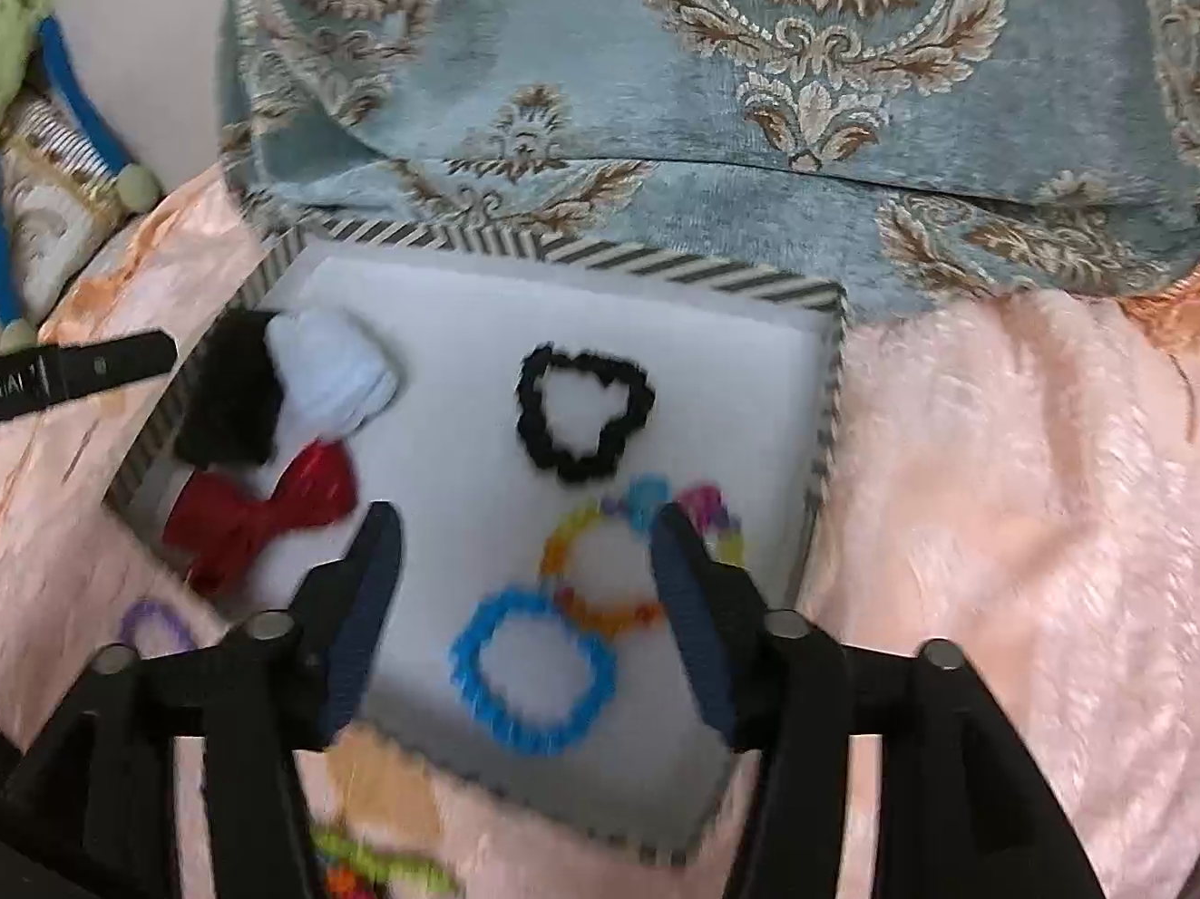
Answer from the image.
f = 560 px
Question: Could the gripper sweep through the whole right half of the photo and hit the red bow?
Answer: no

Question: From the camera's view, does putting your hand on the left side of the red bow and pushing move the red bow toward the black scrunchie?
Answer: yes

